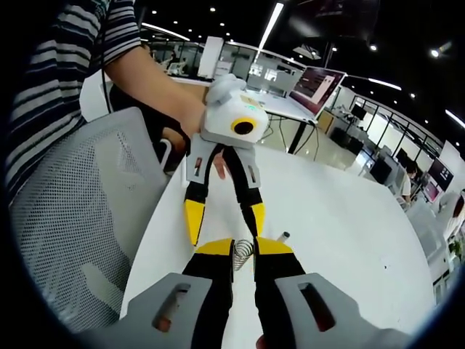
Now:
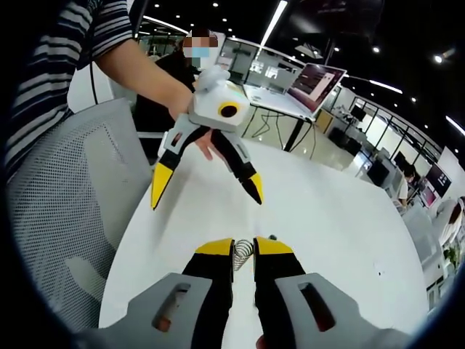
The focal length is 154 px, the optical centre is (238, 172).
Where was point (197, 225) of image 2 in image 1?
[213, 227]
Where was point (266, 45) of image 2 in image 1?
[264, 48]
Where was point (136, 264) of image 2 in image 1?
[157, 266]
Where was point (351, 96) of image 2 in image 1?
[351, 95]
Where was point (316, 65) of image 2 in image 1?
[316, 68]
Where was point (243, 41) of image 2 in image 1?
[242, 44]
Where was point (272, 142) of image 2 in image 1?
[276, 146]
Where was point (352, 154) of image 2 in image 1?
[354, 153]
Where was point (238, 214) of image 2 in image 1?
hidden
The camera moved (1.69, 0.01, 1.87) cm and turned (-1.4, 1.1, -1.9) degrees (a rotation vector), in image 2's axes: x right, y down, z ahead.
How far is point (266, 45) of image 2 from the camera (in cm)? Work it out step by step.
In image 1: (264, 48)
Lens distortion: too large to triangulate
Estimated depth ≈ 394.0 cm
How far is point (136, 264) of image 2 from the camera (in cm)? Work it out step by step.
In image 1: (157, 266)
Lens distortion: too large to triangulate
Estimated depth ≈ 15.3 cm
